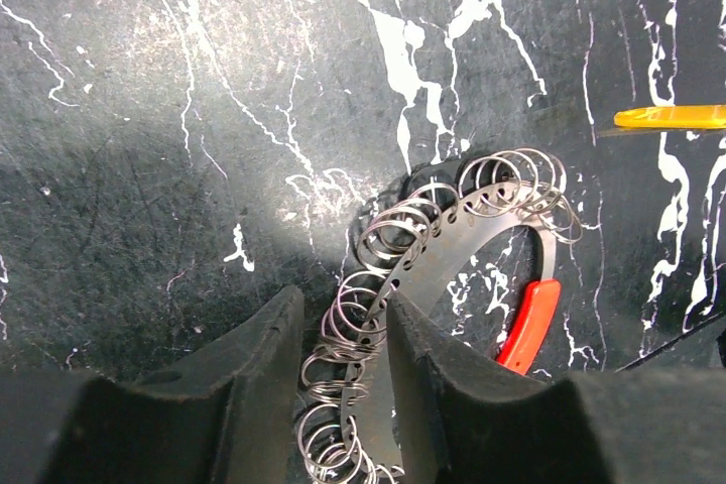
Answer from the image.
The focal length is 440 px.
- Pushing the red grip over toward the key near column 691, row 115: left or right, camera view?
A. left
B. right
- B. right
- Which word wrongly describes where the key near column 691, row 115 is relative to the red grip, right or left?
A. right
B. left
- B. left
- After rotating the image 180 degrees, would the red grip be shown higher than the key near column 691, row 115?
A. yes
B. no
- A. yes
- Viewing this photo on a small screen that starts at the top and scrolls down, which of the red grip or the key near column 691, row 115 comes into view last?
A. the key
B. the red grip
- B. the red grip
